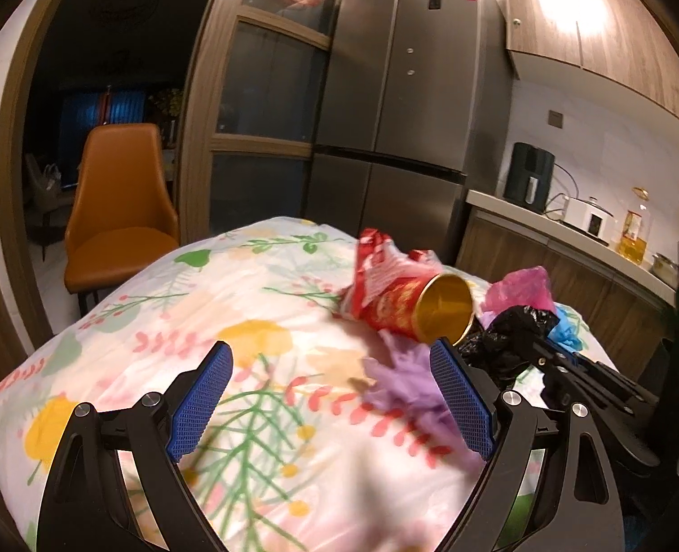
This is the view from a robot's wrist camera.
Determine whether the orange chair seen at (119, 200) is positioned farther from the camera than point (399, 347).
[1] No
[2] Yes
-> 2
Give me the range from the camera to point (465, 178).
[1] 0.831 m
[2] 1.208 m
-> 1
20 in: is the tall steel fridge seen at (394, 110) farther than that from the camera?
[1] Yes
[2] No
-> 1
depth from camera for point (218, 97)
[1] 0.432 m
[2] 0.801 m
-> 2
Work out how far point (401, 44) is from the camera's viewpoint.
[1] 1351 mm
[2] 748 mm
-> 2
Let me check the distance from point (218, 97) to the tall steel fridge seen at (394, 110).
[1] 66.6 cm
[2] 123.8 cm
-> 1
